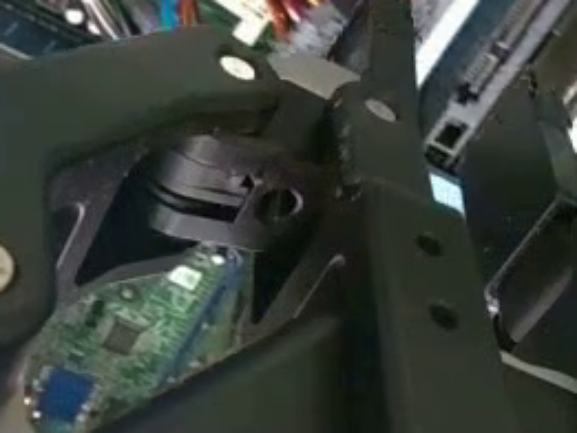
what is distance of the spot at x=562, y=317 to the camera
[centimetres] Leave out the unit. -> 11.0
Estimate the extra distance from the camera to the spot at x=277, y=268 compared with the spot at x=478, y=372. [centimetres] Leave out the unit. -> 3.5
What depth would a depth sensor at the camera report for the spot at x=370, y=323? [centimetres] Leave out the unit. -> 7.9
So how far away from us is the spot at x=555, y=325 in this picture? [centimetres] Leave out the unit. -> 11.0
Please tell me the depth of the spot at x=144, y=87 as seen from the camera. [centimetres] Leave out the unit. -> 9.9
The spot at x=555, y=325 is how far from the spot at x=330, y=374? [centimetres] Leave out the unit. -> 4.3
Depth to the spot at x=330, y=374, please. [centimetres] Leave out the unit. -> 8.0
